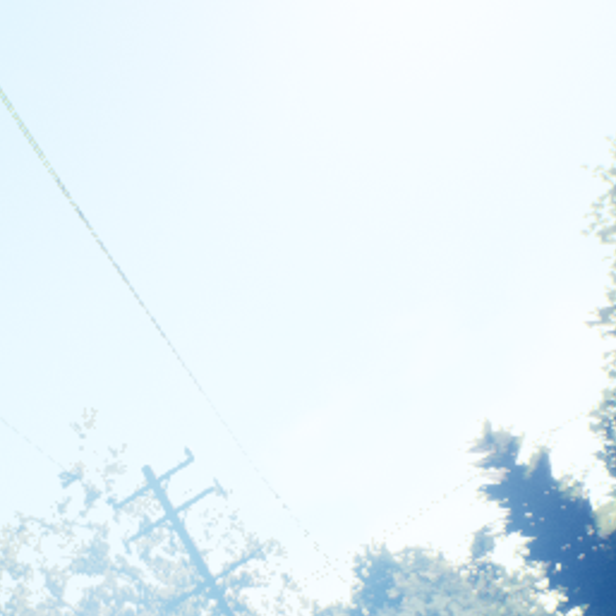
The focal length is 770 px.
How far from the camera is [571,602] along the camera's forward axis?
53.1 metres

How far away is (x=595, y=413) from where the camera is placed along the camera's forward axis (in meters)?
55.2

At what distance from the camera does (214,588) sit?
1410 cm

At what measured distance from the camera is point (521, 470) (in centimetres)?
5688

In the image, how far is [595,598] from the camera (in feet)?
172

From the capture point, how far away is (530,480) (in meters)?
57.1

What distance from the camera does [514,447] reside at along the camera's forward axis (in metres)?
59.3
